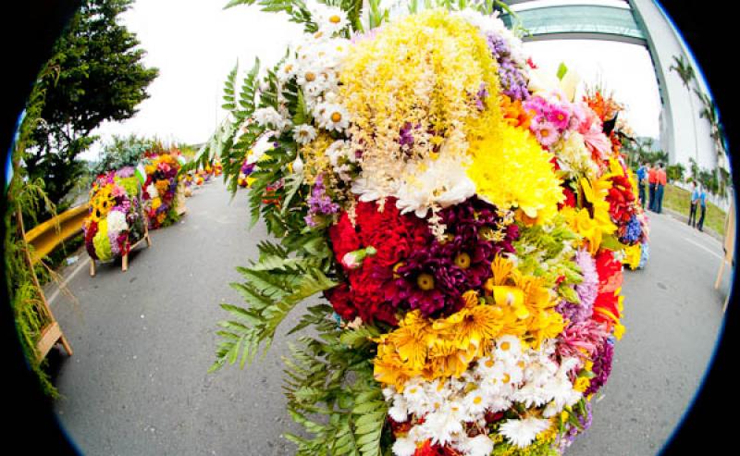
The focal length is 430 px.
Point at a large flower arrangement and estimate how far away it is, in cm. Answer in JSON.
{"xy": [114, 215], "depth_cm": 445.0}
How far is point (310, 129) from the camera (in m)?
3.690
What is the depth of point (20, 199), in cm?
330.0
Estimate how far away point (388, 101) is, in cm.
335.8
